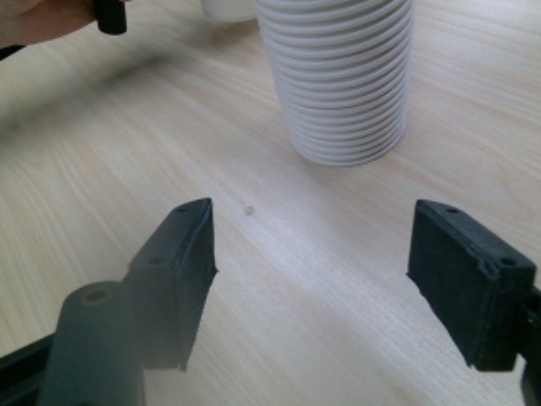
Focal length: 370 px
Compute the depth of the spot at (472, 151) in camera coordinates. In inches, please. approximately 7.6 in
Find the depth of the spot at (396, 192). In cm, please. approximately 19.0 cm
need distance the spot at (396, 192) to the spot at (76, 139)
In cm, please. approximately 24.4 cm
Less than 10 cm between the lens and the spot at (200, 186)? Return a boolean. false
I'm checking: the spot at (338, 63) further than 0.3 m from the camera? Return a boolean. false
